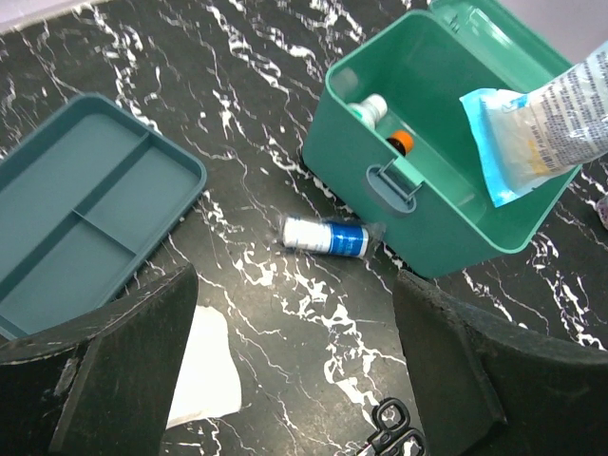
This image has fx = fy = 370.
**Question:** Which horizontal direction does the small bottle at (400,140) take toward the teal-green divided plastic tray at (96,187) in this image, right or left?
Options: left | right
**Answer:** left

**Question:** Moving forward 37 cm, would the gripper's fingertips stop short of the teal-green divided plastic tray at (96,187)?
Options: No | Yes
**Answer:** No

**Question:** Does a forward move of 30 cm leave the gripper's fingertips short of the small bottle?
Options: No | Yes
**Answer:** No

